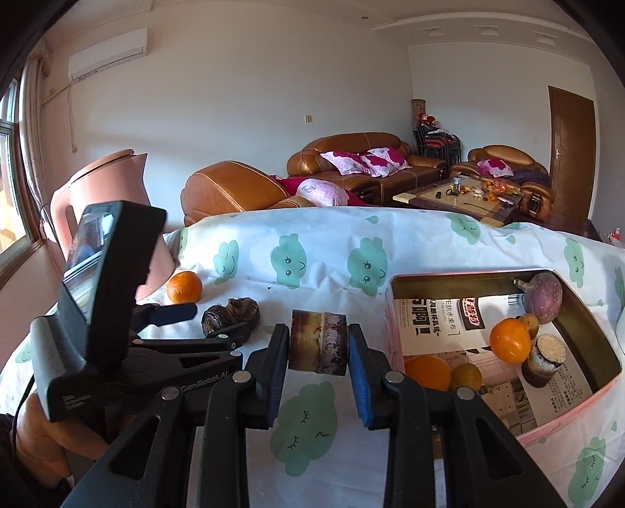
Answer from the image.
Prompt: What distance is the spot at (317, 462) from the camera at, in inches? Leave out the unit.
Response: 4.4

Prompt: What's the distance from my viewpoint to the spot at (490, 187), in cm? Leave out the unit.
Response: 151.9

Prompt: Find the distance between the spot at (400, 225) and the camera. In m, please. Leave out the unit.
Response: 0.252

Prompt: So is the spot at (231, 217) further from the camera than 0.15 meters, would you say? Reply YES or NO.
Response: YES.

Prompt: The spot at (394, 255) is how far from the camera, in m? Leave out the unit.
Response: 0.244

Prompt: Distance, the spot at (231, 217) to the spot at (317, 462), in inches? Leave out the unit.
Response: 13.1

